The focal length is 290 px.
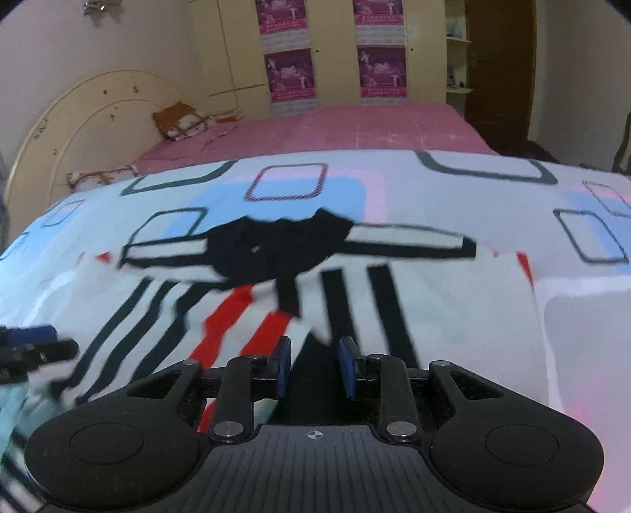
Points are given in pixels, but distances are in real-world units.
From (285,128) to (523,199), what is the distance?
1.445 m

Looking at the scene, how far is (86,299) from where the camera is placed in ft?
0.792

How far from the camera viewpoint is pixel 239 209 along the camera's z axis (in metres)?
0.347

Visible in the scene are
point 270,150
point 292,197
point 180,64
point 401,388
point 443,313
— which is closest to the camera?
point 401,388

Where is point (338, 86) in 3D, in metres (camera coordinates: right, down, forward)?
(0.167, -1.440, 1.956)

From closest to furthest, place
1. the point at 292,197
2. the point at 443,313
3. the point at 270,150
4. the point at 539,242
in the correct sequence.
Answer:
the point at 443,313 < the point at 539,242 < the point at 292,197 < the point at 270,150

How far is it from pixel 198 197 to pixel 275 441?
1.297 feet

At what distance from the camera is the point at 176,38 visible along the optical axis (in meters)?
1.450

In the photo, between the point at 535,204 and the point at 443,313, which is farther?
the point at 535,204

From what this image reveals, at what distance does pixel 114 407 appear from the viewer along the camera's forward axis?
0.182 feet

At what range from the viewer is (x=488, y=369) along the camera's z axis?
0.497 feet

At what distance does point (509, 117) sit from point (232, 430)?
286.0 centimetres

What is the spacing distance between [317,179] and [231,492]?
37.7cm

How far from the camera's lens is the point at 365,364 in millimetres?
95

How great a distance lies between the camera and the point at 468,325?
17.9 centimetres

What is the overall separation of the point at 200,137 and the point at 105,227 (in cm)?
150.5

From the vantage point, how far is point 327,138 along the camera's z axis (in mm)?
1242

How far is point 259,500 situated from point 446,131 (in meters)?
1.518

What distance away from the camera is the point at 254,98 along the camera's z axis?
2.068 meters

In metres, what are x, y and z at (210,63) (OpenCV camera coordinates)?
(-0.851, -1.669, 1.808)

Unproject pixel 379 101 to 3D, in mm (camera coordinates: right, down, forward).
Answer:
(496, -1337, 1998)

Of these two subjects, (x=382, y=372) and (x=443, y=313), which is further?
(x=443, y=313)

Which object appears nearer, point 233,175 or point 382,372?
point 382,372
